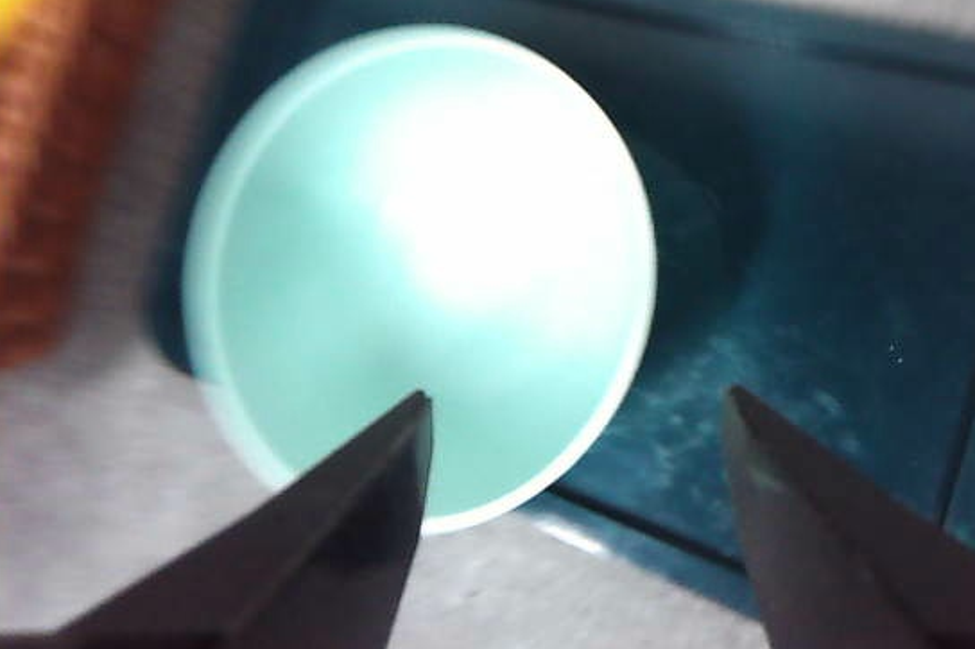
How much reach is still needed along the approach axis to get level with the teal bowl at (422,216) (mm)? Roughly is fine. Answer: 131 mm
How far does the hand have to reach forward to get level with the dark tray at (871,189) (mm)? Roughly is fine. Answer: 104 mm
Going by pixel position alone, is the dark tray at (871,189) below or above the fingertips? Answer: above
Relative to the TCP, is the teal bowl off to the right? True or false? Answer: false
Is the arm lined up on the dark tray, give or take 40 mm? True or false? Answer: false
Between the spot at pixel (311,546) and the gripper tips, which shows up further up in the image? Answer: the gripper tips
